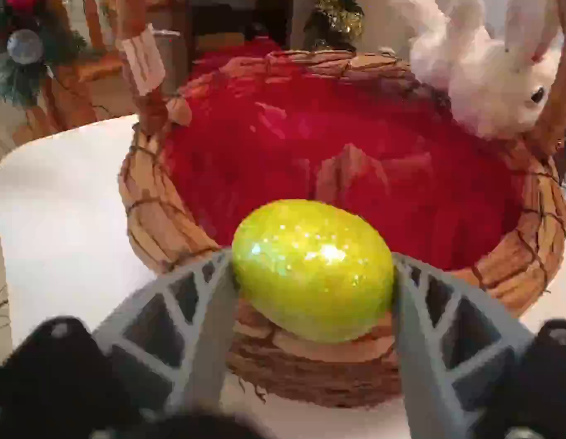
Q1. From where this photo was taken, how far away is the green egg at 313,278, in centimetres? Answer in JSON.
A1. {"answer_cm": 9.7}

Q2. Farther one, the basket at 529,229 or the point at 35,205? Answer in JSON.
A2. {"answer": "point at 35,205"}

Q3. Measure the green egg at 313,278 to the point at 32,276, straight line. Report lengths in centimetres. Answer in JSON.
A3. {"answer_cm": 26.8}

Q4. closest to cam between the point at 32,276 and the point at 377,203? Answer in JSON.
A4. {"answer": "point at 377,203"}

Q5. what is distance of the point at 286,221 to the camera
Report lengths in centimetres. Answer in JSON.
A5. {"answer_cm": 10.8}

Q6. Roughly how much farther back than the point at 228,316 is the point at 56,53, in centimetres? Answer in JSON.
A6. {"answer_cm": 77.6}

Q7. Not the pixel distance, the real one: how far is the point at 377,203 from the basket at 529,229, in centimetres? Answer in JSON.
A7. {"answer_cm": 7.9}

